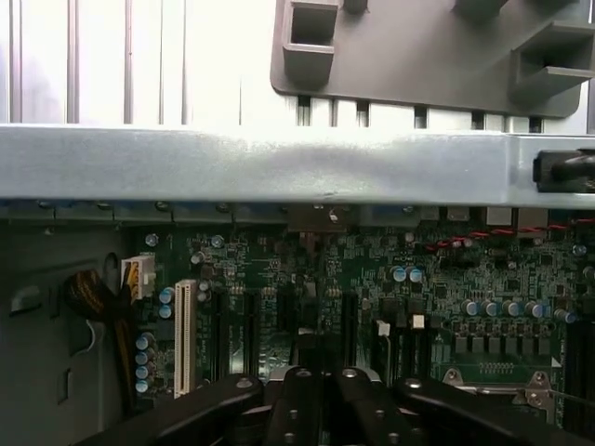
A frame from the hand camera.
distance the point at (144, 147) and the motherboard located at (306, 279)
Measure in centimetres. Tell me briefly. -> About 16.5 cm.
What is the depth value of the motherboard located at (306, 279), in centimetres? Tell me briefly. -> Close to 23.2 cm.
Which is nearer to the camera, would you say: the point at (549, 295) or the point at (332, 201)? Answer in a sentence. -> The nearer one is the point at (332, 201).
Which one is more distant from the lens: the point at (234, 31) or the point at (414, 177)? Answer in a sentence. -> That's the point at (234, 31).
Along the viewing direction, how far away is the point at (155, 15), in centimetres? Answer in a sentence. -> I'd say 24.5 cm.
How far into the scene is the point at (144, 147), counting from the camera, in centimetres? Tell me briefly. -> Close to 8.1 cm.
